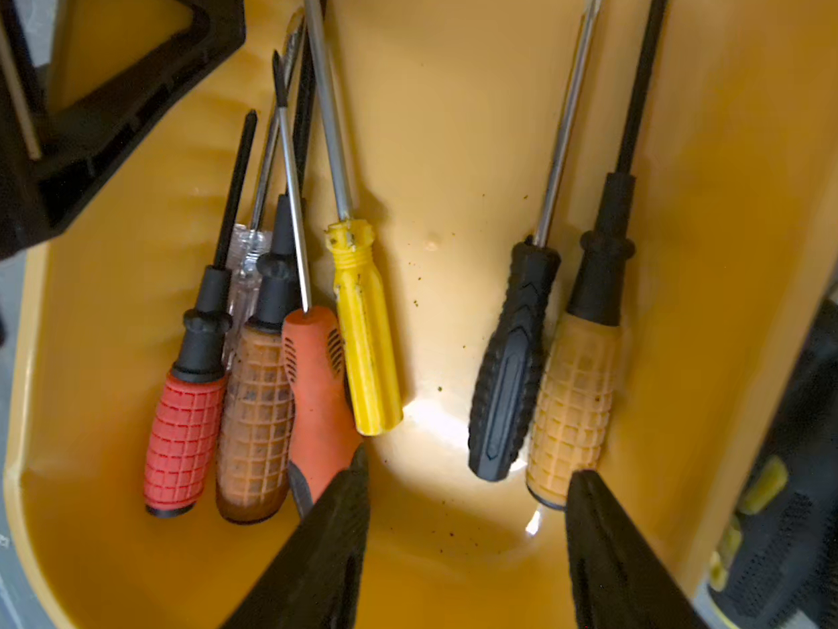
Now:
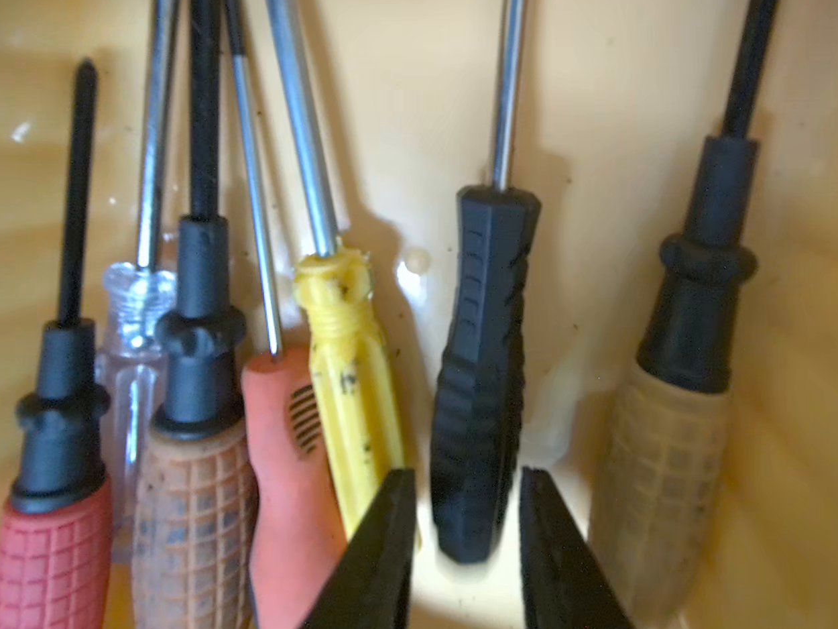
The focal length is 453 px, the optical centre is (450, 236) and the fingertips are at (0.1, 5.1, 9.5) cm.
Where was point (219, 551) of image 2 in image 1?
[273, 416]
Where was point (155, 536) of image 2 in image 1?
[237, 394]
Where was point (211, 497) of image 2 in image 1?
[273, 374]
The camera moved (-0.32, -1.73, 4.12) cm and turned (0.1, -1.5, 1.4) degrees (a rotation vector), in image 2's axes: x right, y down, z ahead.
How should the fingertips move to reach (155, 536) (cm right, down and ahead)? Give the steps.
Same point in image 1: (237, 394)
Lens distortion: small
With the camera's turn undone = (237, 394) rotated by (-0.1, 1.5, -1.4) degrees = (255, 398)
Disparity in y = 398 − 536 = -138 px
Pixels from centre = 398 − 236 = 162 px
Depth = (focal length × move down − pixels from centre × move ahead) / disparity = (453 × (-1.73) − 162 × 4.12) / (-138) = (-783.69 − 667.44) / (-138) = -1451.13 / (-138) = 10.5 cm
Right of the camera ≈ -6.9 cm
Down from the camera ≈ 6.5 cm
Offset = (right, down, depth) − fingertips = (-6.9, 6.5, 10.5) − (0.1, 5.1, 9.5) = (-7.0, 1.4, 1.0) cm
If I closed now, would that point be between the fingertips? no
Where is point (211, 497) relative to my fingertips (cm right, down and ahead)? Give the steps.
Same point in image 1: (273, 374)
Lens distortion: small
With the camera's turn undone = (273, 374) rotated by (-0.1, 1.5, -1.4) degrees = (290, 378)
Disparity in y = 378 − 497 = -119 px
Pixels from centre = 378 − 236 = 142 px
Depth = (focal length × move down − pixels from centre × move ahead) / disparity = (453 × (-1.73) − 142 × 4.12) / (-119) = (-783.69 − 585.04) / (-119) = -1368.73 / (-119) = 11.5 cm
Right of the camera ≈ -6.1 cm
Down from the camera ≈ 6.2 cm
Offset = (right, down, depth) − fingertips = (-6.1, 6.2, 11.5) − (0.1, 5.1, 9.5) = (-6.2, 1.1, 2.0) cm
If I closed now, would that point be between the fingertips? no
